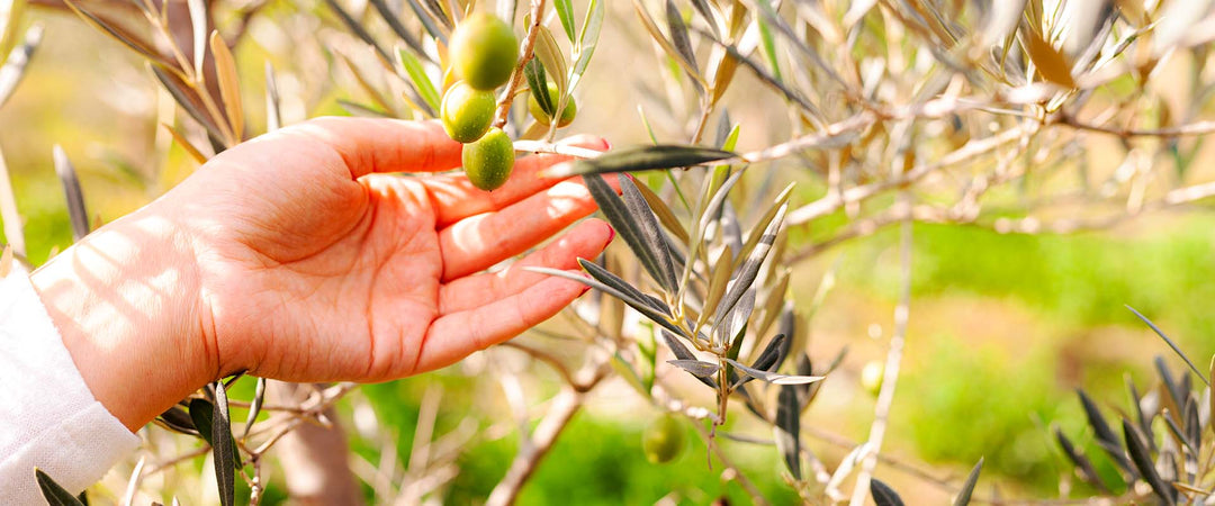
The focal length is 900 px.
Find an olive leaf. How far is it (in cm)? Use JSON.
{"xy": [644, 159], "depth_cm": 26.1}
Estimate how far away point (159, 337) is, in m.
0.40
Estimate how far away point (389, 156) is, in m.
0.44
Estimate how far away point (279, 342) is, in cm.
42.1
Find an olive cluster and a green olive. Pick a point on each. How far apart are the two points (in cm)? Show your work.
Olive cluster: pixel (479, 101), depth ≈ 32.4 cm
Green olive: pixel (484, 51), depth ≈ 28.1 cm
Offset in the image plane ≈ 1.1 cm
Depth offset = 32.4 - 28.1 = 4.3 cm
Distance = √(offset in the image plane² + depth offset²) = √(1.1² + 4.3²) = 4.4 cm
